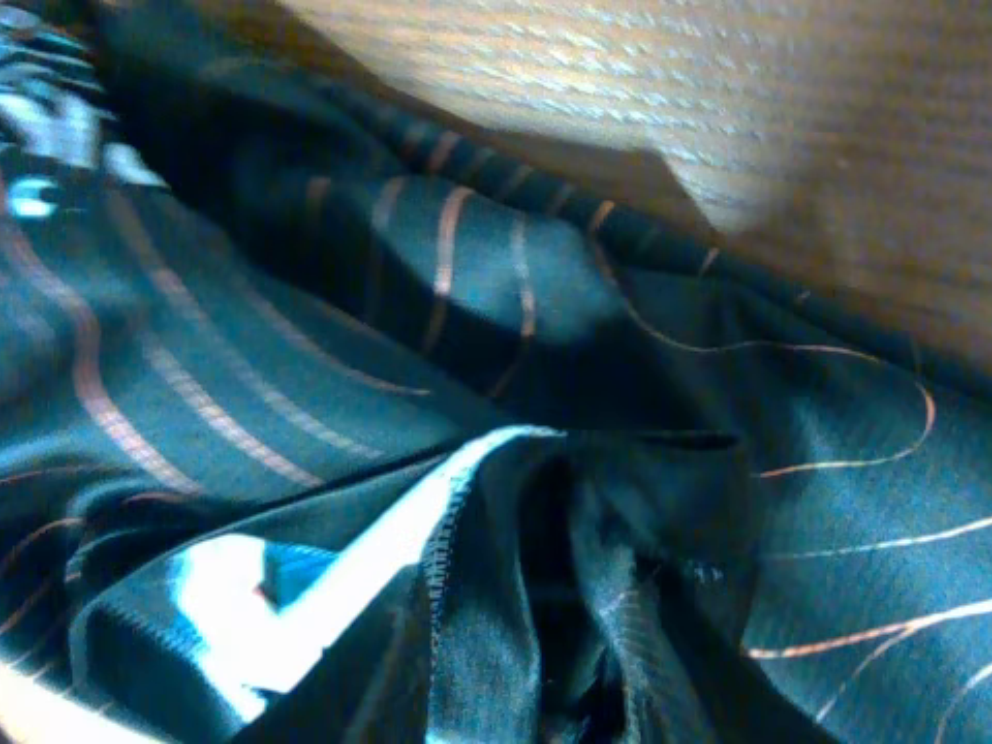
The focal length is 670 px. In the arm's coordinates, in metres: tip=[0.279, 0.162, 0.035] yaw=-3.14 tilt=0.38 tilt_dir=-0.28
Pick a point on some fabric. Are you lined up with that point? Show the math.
Fabric: pixel (815, 548)
Spot straight below the gripper: (547, 572)
Error right in the picture ~ 0.039 m
Error up in the picture ~ 0.001 m
Picture right, in the arm's axes = (cos(yaw), sin(yaw)) = (cos(-3.14), sin(-3.14)) = (-1.000, -0.002)
Picture up, in the arm's axes = (-sin(yaw), cos(yaw)) = (0.002, -1.000)
Move = error right * picture right + error up * picture up = 0.039 * (-1.000, -0.002) + 0.001 * (0.002, -1.000) = (-0.039, -0.001) m
New position = tip + move = (0.279, 0.162) + (-0.039, -0.001) = (0.240, 0.161) m
Distance to move = sqrt((-0.039)**2 + (-0.001)**2) = 0.039 m
Lined up (within 0.02 m)? 0.039 >= 0.02, so no
